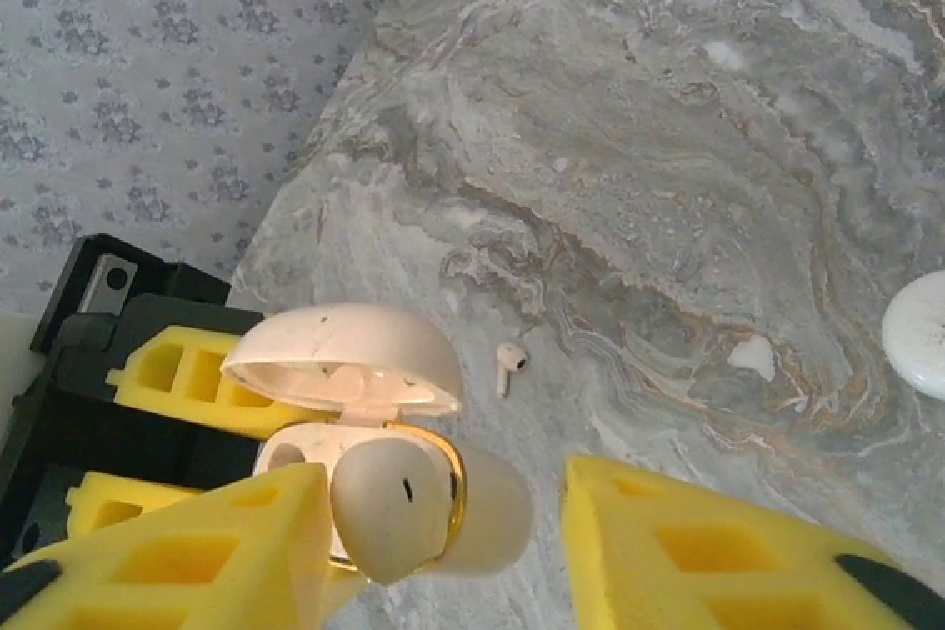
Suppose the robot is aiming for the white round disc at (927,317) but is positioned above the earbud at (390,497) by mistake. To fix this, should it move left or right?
right
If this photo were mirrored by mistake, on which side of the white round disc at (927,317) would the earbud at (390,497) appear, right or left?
right
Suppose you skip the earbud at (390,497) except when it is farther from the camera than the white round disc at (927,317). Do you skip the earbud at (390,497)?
yes
